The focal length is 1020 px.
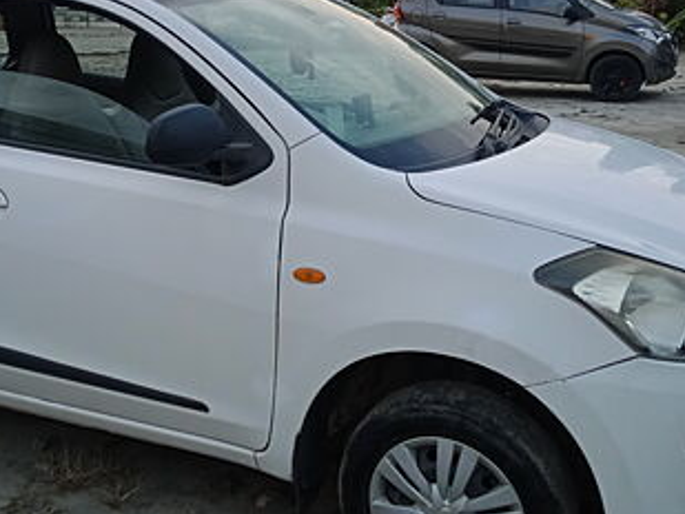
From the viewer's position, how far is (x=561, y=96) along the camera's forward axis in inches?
533

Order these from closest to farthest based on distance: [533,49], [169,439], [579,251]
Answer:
[579,251], [169,439], [533,49]

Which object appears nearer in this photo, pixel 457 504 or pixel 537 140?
pixel 457 504

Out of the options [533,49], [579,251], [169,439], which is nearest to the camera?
[579,251]

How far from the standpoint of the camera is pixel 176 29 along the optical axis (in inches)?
115

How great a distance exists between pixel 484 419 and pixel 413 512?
1.13ft

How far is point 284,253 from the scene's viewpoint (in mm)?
2670

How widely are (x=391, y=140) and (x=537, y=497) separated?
1.03 m

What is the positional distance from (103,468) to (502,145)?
170cm

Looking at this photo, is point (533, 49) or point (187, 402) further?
point (533, 49)

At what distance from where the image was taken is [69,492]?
10.9ft

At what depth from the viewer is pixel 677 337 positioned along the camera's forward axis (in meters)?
2.50

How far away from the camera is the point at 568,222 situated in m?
2.59

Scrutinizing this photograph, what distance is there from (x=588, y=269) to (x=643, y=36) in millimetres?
10809

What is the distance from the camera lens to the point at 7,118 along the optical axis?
311 centimetres

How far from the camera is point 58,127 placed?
10.1ft

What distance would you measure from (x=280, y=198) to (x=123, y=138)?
577mm

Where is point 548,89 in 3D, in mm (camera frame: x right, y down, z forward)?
(2857, -2342, 14374)

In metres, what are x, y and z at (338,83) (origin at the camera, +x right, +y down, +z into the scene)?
(-0.01, -0.53, 3.11)

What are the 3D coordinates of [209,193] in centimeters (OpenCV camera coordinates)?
(-36, -17, 276)

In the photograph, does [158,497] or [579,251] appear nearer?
[579,251]

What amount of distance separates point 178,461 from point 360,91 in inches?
55.8

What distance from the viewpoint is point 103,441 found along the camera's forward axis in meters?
3.65
